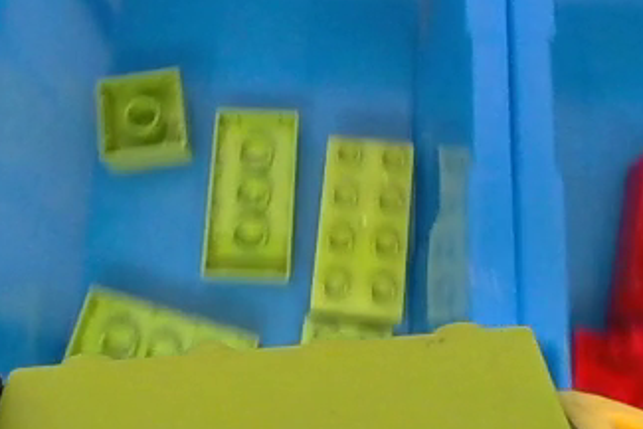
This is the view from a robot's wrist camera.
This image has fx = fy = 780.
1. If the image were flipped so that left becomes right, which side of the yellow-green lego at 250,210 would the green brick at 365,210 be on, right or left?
left
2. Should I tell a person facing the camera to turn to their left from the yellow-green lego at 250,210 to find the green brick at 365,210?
yes
